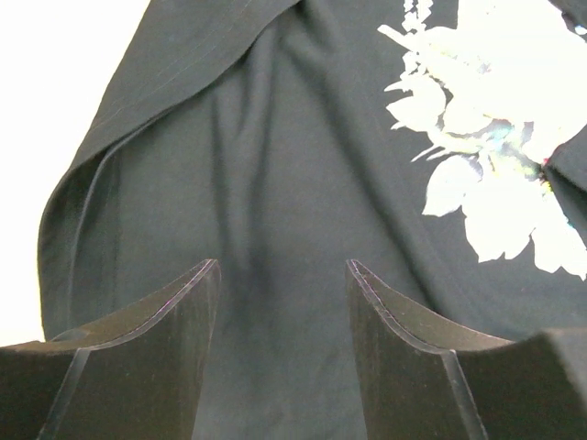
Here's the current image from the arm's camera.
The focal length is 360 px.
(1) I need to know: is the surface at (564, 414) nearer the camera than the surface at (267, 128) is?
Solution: yes
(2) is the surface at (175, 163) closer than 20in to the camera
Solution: yes
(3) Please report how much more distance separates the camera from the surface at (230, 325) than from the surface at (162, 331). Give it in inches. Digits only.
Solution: 4.4
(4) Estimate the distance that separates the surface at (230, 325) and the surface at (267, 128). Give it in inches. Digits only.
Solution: 4.5
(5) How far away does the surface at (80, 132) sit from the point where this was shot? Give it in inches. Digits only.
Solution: 7.7
